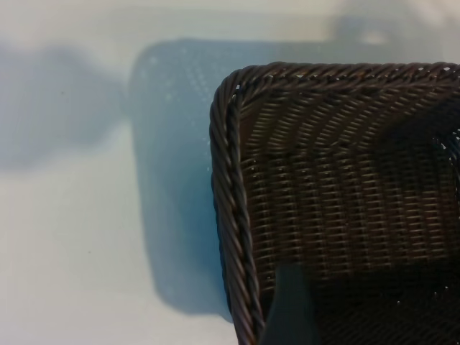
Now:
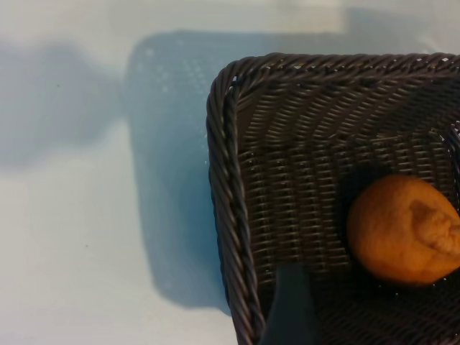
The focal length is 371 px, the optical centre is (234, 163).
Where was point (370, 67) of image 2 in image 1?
[372, 76]
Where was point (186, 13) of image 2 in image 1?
[190, 21]
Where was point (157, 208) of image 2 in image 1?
[159, 215]
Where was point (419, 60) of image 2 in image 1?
[421, 69]
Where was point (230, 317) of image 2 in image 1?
[232, 323]
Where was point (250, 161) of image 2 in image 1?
[252, 168]
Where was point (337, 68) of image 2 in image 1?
[339, 77]
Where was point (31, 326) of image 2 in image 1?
[32, 332]
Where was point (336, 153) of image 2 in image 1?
[338, 161]
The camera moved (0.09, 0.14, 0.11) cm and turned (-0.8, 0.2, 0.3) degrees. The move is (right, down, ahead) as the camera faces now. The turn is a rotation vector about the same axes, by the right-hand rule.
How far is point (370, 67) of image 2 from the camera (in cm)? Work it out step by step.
In image 1: (372, 76)
Lens distortion: small
Without the rotation = (372, 76) rotated by (0.8, -0.2, -0.3) degrees = (371, 70)
Shift in y = 70 - 67 = 3 px, too small to triangulate
Depth by eye: about 24.2 cm
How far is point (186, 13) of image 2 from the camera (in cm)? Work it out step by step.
In image 1: (190, 21)
Lens distortion: small
Without the rotation = (190, 21) rotated by (0.8, -0.2, -0.3) degrees = (188, 15)
Shift in x = 188 - 186 = 2 px, too small to triangulate
Depth by eye: about 30.0 cm
